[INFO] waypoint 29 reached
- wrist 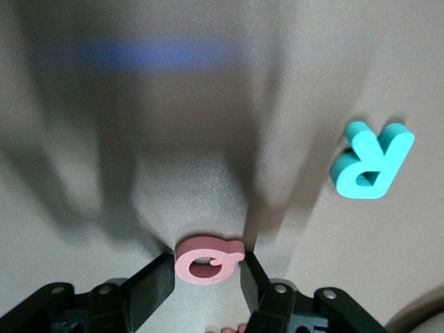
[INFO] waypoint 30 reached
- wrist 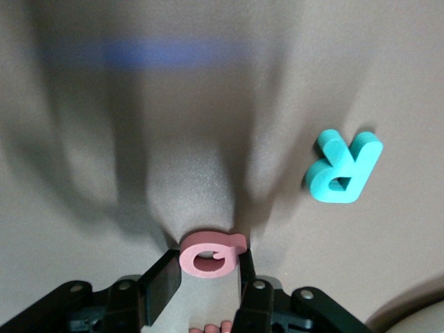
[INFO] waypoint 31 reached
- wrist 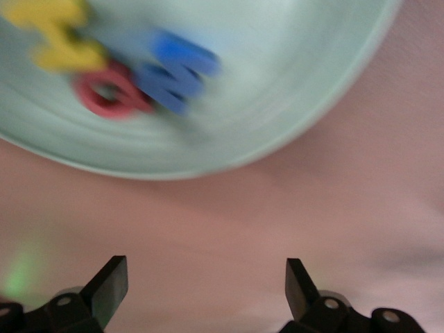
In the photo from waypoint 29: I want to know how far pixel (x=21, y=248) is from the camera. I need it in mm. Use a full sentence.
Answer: The estimated depth of pixel (x=21, y=248) from the camera is 136 millimeters.
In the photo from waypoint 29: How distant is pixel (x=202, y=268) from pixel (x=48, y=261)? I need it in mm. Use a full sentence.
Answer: The direct distance between pixel (x=48, y=261) and pixel (x=202, y=268) works out to 83 millimeters.
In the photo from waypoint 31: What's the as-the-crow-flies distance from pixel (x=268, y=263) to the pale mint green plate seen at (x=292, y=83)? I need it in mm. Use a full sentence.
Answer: The actual distance between pixel (x=268, y=263) and the pale mint green plate seen at (x=292, y=83) is close to 281 millimeters.
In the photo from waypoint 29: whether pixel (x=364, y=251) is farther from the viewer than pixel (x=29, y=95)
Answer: Yes
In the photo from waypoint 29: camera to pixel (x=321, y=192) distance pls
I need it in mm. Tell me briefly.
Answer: Pixel (x=321, y=192) appears at a camera distance of 127 millimeters.
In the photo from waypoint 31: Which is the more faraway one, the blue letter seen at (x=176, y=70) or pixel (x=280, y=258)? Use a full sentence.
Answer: Measured from the camera, the farther of the blue letter seen at (x=176, y=70) and pixel (x=280, y=258) is pixel (x=280, y=258).
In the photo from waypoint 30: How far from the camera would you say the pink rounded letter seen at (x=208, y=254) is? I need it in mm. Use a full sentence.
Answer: The distance between the lens and the pink rounded letter seen at (x=208, y=254) is 154 millimeters.
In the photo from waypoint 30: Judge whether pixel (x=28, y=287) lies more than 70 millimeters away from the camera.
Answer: Yes
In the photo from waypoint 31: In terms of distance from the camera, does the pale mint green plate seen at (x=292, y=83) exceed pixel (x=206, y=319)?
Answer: No
